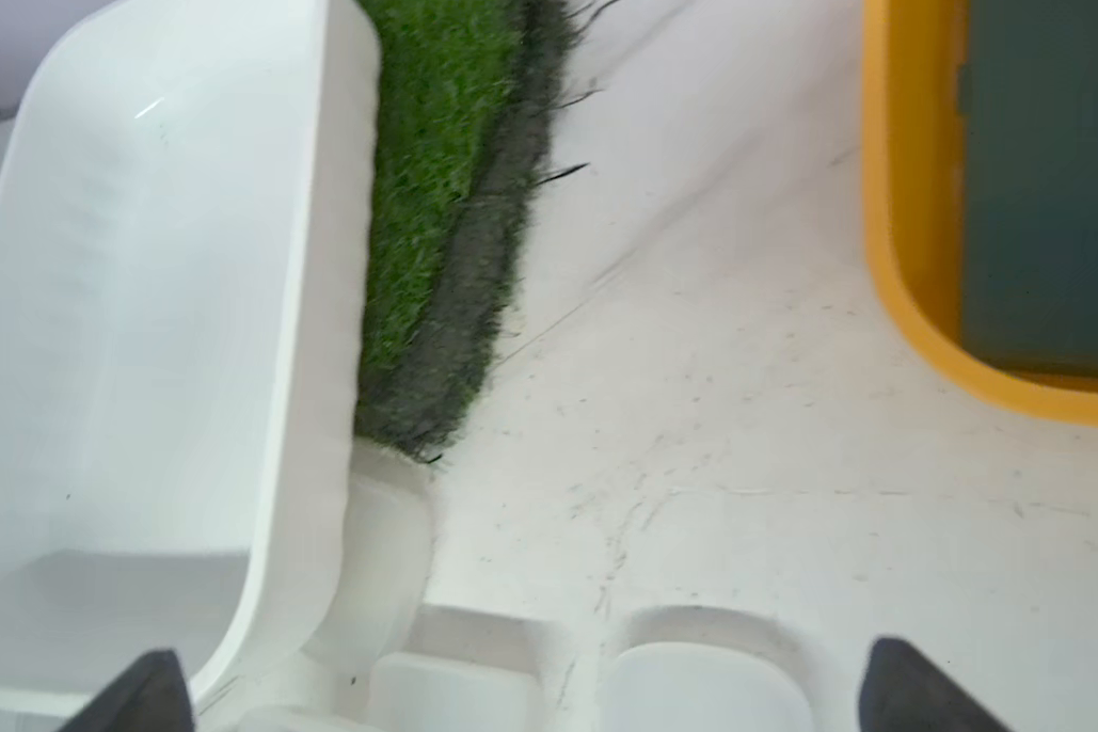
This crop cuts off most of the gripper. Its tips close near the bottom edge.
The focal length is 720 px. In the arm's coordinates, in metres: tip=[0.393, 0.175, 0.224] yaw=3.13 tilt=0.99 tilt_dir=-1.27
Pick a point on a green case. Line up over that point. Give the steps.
Green case: at (1093, 224)
Going straight down, the gripper lands at: (756, 668)
Gap right in the image: about 0.129 m
Gap up in the image: about 0.121 m
Image right, in the arm's axes = (cos(yaw), sin(yaw)) = (cos(3.13), sin(3.13)) = (-1.000, 0.012)
Image up, in the arm's axes = (-sin(yaw), cos(yaw)) = (-0.012, -1.000)
Move = gap right * image right + gap up * image up = 0.129 * (-1.000, 0.012) + 0.121 * (-0.012, -1.000) = (-0.130, -0.119) m
New position = tip + move = (0.393, 0.175) + (-0.130, -0.119) = (0.263, 0.056) m
Distance to move = sqrt((-0.130)^2 + (-0.119)^2) = 0.176 m
Lined up before moving (within 0.02 m)? 0.176 >= 0.02, so no
